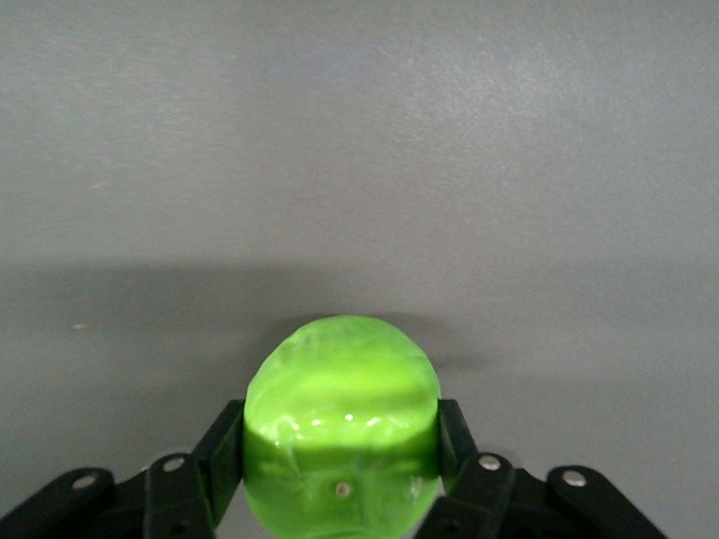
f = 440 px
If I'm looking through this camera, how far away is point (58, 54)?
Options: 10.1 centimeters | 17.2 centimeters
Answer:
17.2 centimeters
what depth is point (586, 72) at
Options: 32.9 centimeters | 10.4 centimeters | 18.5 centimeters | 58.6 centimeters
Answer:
18.5 centimeters
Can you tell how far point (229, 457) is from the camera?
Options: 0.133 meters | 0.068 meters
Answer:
0.133 meters
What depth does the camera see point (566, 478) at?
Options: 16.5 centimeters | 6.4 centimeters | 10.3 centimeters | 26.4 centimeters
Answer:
10.3 centimeters
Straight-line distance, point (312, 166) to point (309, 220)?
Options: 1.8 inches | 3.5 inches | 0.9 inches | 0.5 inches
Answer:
0.9 inches
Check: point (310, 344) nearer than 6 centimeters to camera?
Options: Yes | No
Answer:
No
